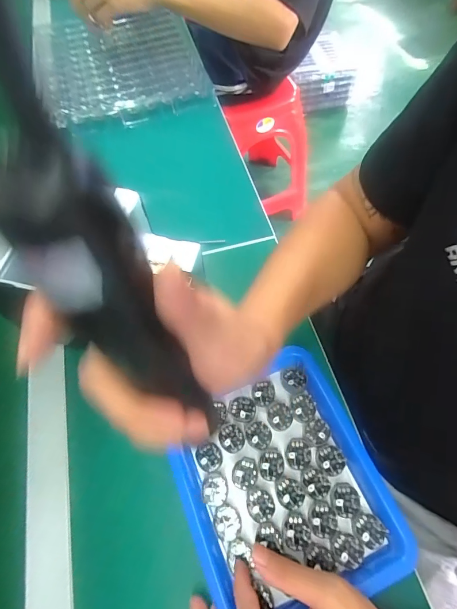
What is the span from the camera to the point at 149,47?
0.740 m

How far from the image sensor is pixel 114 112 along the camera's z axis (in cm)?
63.3

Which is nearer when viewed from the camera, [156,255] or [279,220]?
[156,255]

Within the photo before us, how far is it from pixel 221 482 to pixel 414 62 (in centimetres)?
262.9

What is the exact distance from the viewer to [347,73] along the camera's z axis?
178.4 centimetres

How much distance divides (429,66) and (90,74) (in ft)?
7.331

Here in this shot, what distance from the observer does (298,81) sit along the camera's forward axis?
5.790ft

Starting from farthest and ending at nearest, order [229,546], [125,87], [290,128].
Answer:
1. [290,128]
2. [125,87]
3. [229,546]

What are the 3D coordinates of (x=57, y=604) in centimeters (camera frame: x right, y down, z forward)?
(-15.4, 27.2, 31.9)

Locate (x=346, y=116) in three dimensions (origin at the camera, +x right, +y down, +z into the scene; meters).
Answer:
(0.632, -1.001, 1.838)

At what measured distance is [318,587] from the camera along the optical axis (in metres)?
0.249

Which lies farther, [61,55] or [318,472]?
[61,55]

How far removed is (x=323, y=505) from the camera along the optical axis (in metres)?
0.320

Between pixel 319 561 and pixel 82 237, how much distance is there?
13.22 inches

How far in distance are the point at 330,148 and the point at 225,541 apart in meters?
1.793

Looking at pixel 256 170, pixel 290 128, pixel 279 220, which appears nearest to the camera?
pixel 290 128

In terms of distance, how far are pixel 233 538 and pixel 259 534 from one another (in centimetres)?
2.4

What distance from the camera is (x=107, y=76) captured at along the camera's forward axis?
69.3cm

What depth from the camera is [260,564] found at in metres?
0.268

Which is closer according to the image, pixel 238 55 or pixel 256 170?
pixel 238 55

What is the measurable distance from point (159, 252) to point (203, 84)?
0.477 meters

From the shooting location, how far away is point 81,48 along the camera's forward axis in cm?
76.4

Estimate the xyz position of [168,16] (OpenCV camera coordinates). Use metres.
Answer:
(-0.130, -0.631, 0.762)
